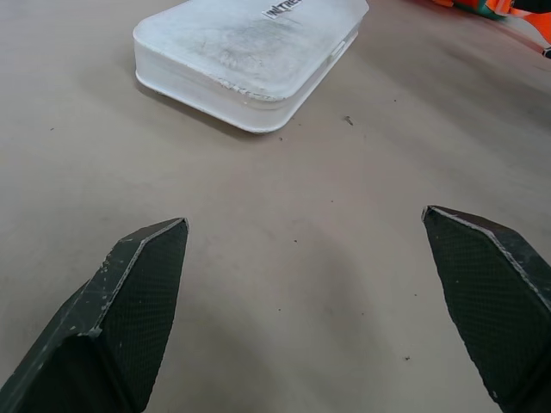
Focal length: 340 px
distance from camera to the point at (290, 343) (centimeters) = 11
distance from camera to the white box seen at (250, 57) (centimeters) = 17
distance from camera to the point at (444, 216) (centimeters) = 9
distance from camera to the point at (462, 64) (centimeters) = 30
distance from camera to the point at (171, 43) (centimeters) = 16
